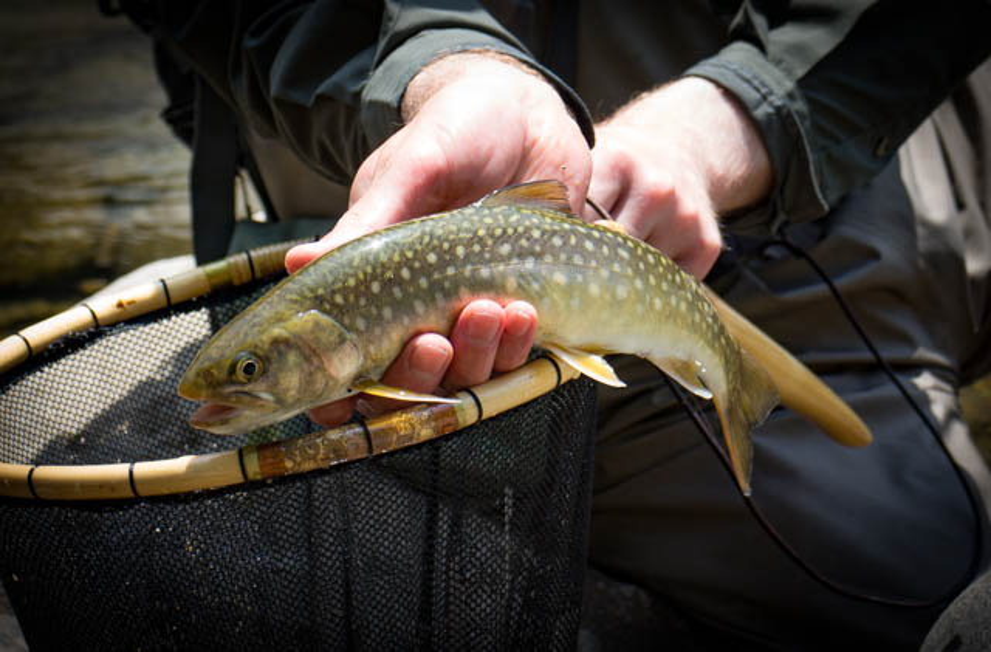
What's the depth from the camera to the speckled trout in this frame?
Around 61.4 cm.
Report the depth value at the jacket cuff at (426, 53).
Around 76.5 cm.
